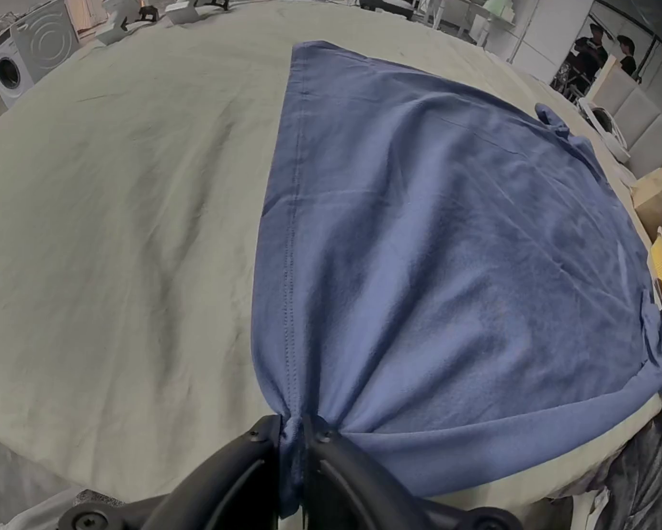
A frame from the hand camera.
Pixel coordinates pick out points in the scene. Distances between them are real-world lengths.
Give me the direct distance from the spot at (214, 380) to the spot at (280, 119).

From the spot at (214, 380) to the spot at (280, 119) it is 20.3 cm.

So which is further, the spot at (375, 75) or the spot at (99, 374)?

Checking the spot at (375, 75) against the spot at (99, 374), the farther from the camera turns out to be the spot at (375, 75).

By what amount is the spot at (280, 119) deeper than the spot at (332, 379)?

In this image, the spot at (280, 119) is behind the spot at (332, 379) by roughly 8.1 cm.

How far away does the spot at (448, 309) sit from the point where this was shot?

The spot at (448, 309) appears at a camera distance of 15.7 cm.

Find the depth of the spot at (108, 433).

Judging by eye, the spot at (108, 433) is 9.7 cm from the camera.

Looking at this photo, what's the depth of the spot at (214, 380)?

The spot at (214, 380) is at a depth of 12.3 cm.

